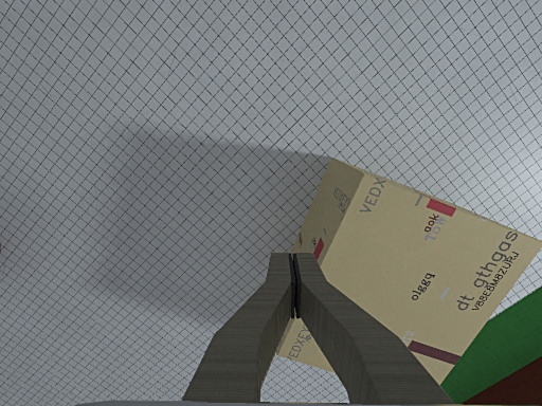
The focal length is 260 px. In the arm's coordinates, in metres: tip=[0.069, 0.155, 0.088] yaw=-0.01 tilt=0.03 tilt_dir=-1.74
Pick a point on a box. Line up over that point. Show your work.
Box: at (407, 264)
Going straight down, the gripper lands at: (283, 199)
Offset right in the picture ≈ 0.083 m
Offset up in the picture ≈ -0.020 m
Picture right, in the arm's axes = (cos(yaw), sin(yaw)) = (cos(-0.01), sin(-0.01)) = (1.000, -0.010)
Picture up, in the arm's axes = (-sin(yaw), cos(yaw)) = (0.010, 1.000)
Move = offset right · picture right + offset up · picture up = 0.083 · (1.000, -0.010) + (-0.020) · (0.010, 1.000) = (0.083, -0.021) m
New position = tip + move = (0.069, 0.155) + (0.083, -0.021) = (0.152, 0.134) m
Distance to move = √(0.083² + (-0.021)²) = 0.086 m
Lined up before the move (within 0.02 m)? 0.086 ≥ 0.02, so no
